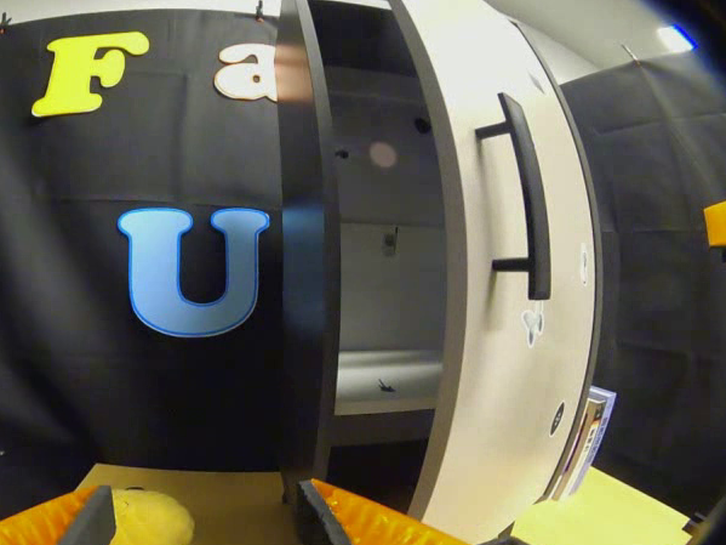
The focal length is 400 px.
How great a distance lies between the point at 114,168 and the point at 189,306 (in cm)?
38.5

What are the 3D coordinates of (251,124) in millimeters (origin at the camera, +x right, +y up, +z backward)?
(-229, 396, -823)

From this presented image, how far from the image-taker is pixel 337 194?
37.3 centimetres

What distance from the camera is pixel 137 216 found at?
0.684 m

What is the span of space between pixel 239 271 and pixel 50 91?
70.1 cm

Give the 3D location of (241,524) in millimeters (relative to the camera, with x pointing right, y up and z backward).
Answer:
(-161, -492, -514)

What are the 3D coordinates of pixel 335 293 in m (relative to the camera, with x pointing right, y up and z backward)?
(-0.026, -0.022, -0.367)

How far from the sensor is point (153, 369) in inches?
26.69

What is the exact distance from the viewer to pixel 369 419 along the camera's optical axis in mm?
371

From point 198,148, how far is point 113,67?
35.9cm

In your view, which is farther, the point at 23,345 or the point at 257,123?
the point at 257,123

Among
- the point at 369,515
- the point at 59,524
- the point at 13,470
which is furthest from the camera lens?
the point at 13,470

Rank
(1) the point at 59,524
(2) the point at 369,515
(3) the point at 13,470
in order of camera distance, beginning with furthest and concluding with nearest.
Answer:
(3) the point at 13,470 > (2) the point at 369,515 > (1) the point at 59,524

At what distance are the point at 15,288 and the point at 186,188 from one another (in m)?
0.451

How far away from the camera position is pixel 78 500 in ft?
0.284

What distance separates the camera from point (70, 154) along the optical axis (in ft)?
2.074

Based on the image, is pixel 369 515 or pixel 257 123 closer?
pixel 369 515

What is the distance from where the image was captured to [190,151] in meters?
0.754

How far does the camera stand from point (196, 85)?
0.783 metres

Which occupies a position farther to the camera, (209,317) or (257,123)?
(257,123)

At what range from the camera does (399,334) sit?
719 mm

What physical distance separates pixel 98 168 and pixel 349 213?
0.540 metres

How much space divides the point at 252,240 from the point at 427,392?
52.2 cm
